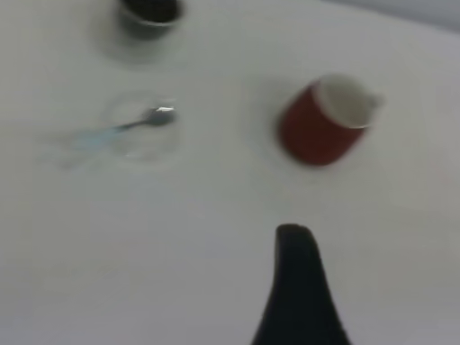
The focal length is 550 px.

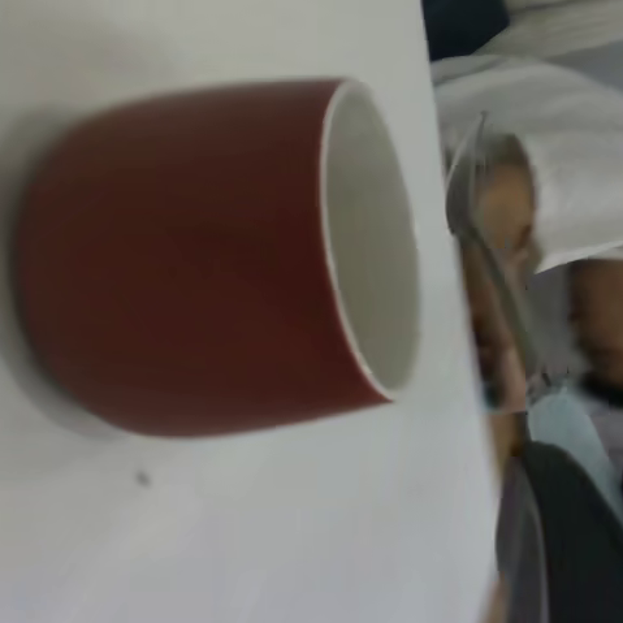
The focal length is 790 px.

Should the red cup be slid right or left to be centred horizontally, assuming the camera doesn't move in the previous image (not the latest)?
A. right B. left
B
